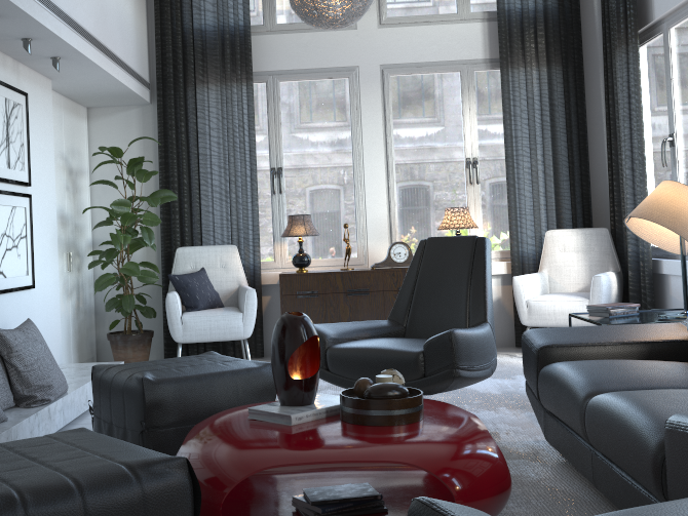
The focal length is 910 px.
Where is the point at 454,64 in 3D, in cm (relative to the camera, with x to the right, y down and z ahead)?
(80, -142, 663)

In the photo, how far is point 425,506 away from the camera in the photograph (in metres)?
1.35

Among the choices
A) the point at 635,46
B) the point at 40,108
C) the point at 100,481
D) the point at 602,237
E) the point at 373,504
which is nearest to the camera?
the point at 100,481

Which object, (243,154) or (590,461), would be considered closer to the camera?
(590,461)

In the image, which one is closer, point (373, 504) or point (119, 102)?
point (373, 504)

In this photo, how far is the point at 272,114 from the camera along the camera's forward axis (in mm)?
6611

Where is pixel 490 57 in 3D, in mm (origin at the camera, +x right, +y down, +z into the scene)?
(1062, -1457, 6626)

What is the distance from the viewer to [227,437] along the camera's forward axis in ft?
8.39

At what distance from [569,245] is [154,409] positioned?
3.87 m

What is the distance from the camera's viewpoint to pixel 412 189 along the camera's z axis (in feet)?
21.9

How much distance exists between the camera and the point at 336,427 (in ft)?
8.51

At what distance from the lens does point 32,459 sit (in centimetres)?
203

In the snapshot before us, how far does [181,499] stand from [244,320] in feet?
12.9

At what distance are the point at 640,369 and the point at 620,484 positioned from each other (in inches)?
22.8

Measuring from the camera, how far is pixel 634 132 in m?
5.87

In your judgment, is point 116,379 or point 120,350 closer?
point 116,379

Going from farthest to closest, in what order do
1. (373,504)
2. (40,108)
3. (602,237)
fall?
(602,237) > (40,108) > (373,504)

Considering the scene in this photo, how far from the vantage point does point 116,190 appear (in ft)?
21.7

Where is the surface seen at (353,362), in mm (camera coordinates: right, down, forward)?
(40, 449, 3960)

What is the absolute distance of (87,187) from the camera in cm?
657

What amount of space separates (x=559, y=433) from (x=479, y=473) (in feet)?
3.06

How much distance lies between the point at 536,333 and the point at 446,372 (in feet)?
1.27

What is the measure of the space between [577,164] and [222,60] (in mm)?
2652
